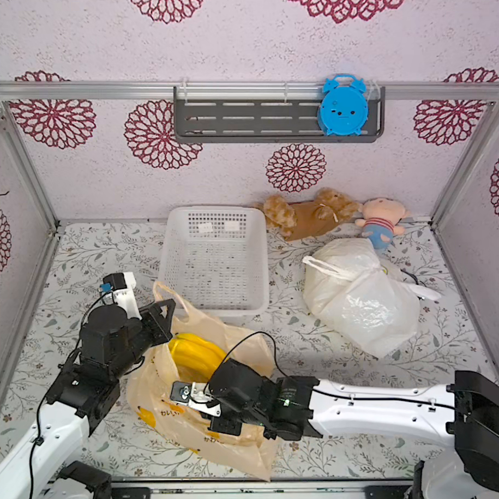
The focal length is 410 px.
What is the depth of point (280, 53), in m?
0.902
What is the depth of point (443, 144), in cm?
108.7
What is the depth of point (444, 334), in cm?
100.1
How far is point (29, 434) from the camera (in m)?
0.508
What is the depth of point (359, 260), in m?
0.950
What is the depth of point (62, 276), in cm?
110.6
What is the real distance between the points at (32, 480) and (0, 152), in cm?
86.6
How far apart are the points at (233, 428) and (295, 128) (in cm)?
67.3
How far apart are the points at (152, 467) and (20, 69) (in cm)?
91.3
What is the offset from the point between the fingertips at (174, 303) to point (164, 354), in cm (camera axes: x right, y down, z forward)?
-1.6, 9.3, -2.5
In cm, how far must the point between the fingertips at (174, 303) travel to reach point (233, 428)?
25.2
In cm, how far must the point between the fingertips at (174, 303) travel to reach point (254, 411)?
28.1
